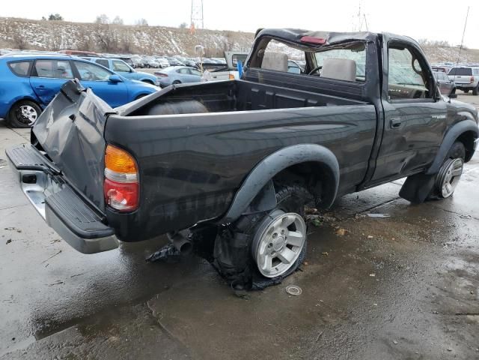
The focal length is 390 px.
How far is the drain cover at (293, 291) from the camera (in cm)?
312.6
